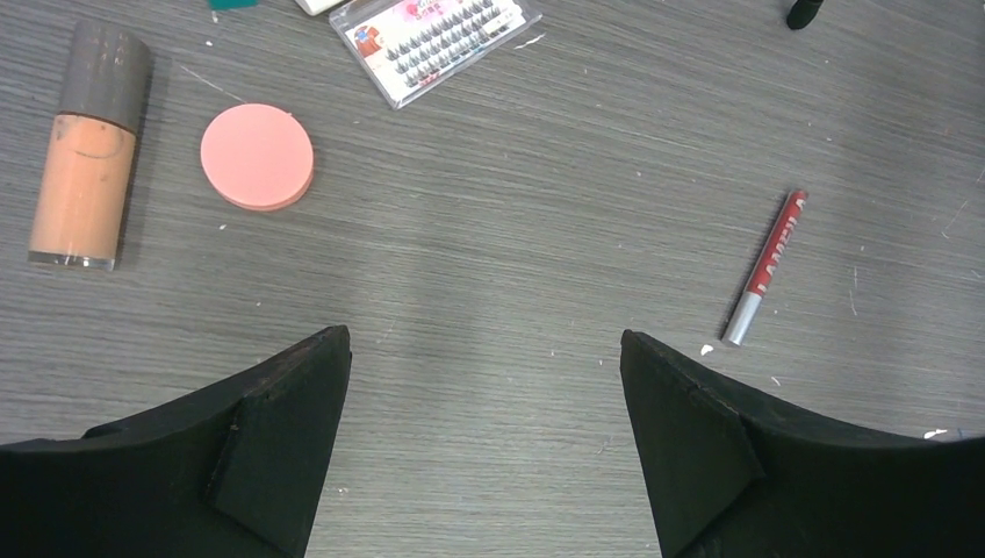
Is the pink round compact leftwards compared to the claw? Answer in JSON.
Answer: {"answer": true}
Is 20 inches more than the distance from the fingertips to the red pencil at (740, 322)? Answer in JSON.
Answer: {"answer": true}
Would moving the gripper 10 inches in its pointing direction leave it still before the grey cap at (107, 72)? Answer in JSON.
Answer: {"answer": false}
Does aligning the hand with the grey cap at (107, 72) involve moving right? Answer in JSON.
Answer: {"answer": false}
